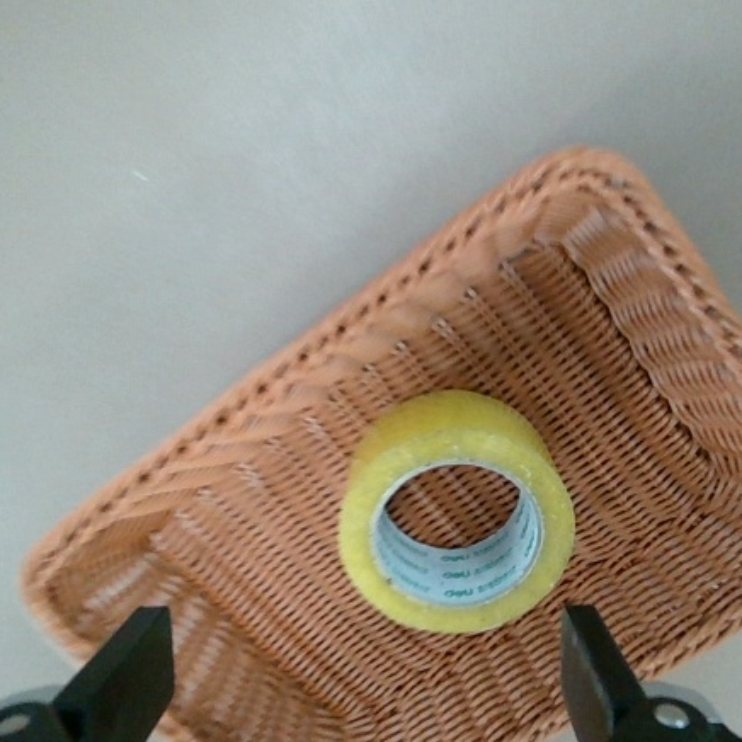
The estimated width of the tape is 11.0 centimetres.
In this image, the depth of the tape is roughly 29.8 centimetres.
